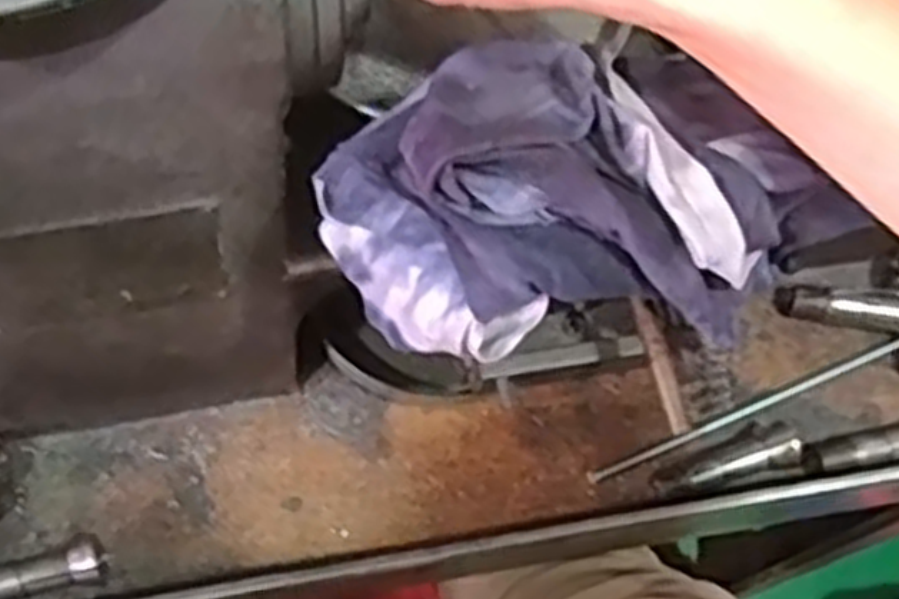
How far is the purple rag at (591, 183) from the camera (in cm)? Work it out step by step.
Edges: (323, 245), (859, 207)
True size: about 18.1 cm
Size in the image = sqrt((859 - 323)^2 + (245 - 207)^2) = 537 px
Focal length: about 1120 px
Depth = focal length * true size / size in the image = 1120 * 18.1 / 537 = 37.8 cm
